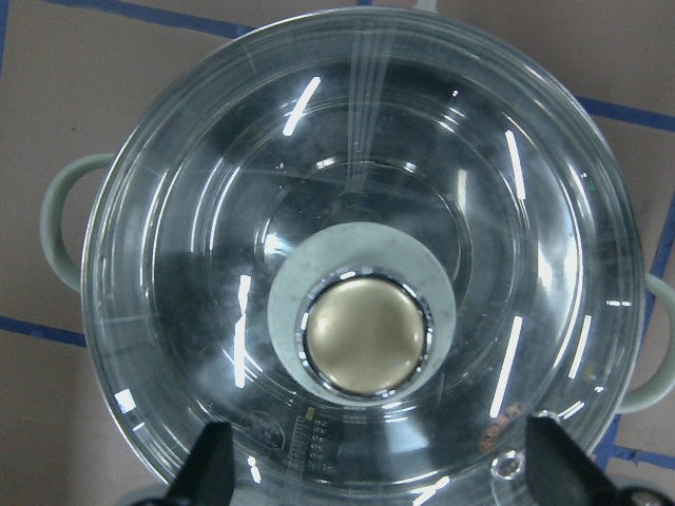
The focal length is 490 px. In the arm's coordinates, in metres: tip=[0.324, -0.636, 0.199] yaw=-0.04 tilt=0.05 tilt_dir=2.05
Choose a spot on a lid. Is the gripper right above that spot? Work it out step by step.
Lid: at (211, 211)
Spot straight below the gripper: (364, 315)
Gap right in the picture ≈ -0.075 m
Gap up in the picture ≈ 0.075 m
Picture right, in the arm's axes = (cos(yaw), sin(yaw)) = (cos(-0.04), sin(-0.04)) = (0.999, -0.040)
Picture up, in the arm's axes = (-sin(yaw), cos(yaw)) = (0.040, 0.999)
Move = gap right × picture right + gap up × picture up = -0.075 × (0.999, -0.040) + 0.075 × (0.040, 0.999) = (-0.072, 0.078) m
Target = tip + move = (0.324, -0.636) + (-0.072, 0.078) = (0.252, -0.558) m
Distance to move = √((-0.072)² + 0.078²) = 0.106 m
Lined up (within 0.02 m)? 0.106 ≥ 0.02, so no
